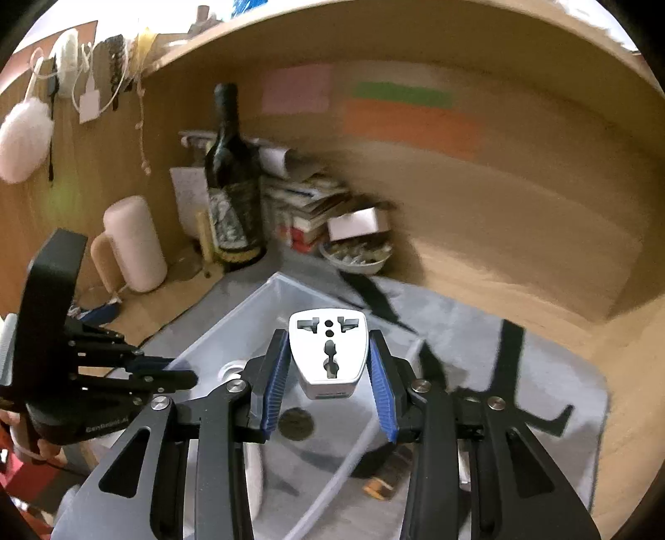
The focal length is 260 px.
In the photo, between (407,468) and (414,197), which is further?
(414,197)

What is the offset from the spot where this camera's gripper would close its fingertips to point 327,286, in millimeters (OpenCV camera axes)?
(2, -21, 234)

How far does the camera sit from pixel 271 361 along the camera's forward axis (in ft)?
0.301

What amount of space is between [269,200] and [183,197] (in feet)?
0.634

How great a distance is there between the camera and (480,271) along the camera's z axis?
0.352 metres

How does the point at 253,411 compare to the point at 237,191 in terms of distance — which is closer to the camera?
the point at 253,411

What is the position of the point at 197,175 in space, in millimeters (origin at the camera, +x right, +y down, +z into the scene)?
(-214, -167, 370)

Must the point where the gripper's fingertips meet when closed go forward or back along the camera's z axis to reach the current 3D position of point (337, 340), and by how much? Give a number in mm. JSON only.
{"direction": "back", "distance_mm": 19}

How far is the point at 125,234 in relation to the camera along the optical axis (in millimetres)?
293

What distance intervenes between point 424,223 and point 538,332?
282 millimetres

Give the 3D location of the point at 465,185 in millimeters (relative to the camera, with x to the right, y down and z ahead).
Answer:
(196, -126, 305)

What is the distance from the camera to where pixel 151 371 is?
0.153 meters

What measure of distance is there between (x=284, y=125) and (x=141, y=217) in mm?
295

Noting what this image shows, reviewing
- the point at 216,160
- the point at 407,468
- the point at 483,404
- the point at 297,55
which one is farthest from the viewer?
the point at 297,55

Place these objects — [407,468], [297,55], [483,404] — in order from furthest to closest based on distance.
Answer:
1. [297,55]
2. [407,468]
3. [483,404]

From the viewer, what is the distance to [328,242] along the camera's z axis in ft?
1.266

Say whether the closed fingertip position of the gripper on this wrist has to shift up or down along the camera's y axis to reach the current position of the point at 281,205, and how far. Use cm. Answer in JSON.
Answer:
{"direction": "up", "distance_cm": 13.5}

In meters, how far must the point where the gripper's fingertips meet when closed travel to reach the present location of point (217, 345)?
0.140

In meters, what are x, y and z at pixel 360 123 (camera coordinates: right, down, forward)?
(0.055, -0.232, 0.342)

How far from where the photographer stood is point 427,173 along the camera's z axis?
32.9 cm

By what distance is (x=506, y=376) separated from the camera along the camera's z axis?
9.56 inches

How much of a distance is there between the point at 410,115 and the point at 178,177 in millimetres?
390

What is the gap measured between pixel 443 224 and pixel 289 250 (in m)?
0.239

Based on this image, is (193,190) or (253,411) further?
(193,190)

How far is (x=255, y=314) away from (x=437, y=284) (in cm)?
30.1

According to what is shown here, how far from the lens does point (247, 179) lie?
299 mm

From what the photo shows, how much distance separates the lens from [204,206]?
0.396 metres
